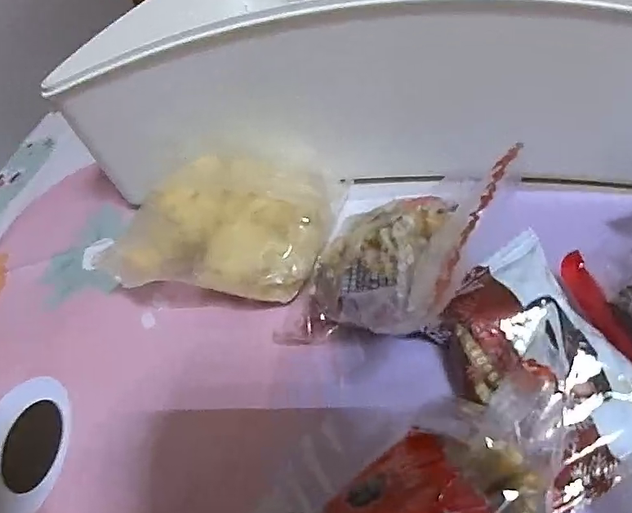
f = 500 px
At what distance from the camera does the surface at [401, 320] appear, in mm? The camera's distance to the surface at [401, 320] comes out to 128 millimeters.
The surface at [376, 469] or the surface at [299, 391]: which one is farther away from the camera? Between the surface at [376, 469] and the surface at [299, 391], the one lying at greater depth is the surface at [299, 391].
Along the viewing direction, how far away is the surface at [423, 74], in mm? The surface at [423, 74] sits 167 millimeters from the camera.
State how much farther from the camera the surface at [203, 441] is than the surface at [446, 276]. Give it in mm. Along the optical axis, the surface at [203, 441] is offset behind the surface at [446, 276] by 24 millimeters.
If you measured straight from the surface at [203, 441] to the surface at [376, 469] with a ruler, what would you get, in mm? The direct distance between the surface at [203, 441] and the surface at [376, 469] works out to 76 millimeters.
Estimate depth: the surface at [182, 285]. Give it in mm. The camera sees the surface at [182, 285] at a depth of 204 millimeters.
